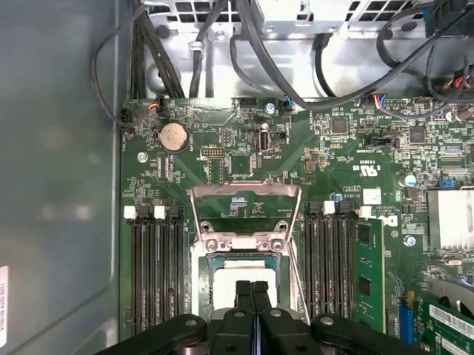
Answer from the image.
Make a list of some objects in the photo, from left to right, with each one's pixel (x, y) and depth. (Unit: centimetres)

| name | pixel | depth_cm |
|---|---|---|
| black RAM slot | [136, 269] | 20.8 |
| black RAM slot | [144, 256] | 21.1 |
| black RAM slot | [164, 226] | 20.9 |
| metal CPU socket bracket | [207, 241] | 20.7 |
| black cable | [216, 15] | 21.1 |
| black cable | [276, 73] | 17.2 |
| black cable | [321, 41] | 22.6 |
| black RAM slot | [321, 228] | 21.0 |
| black RAM slot | [328, 232] | 20.9 |
| black RAM slot | [338, 242] | 20.9 |
| green expansion card | [351, 210] | 20.5 |
| black cable | [386, 57] | 20.8 |
| blue connector | [406, 327] | 20.2 |
| black cable | [430, 58] | 20.9 |
| blue connector | [448, 182] | 21.2 |

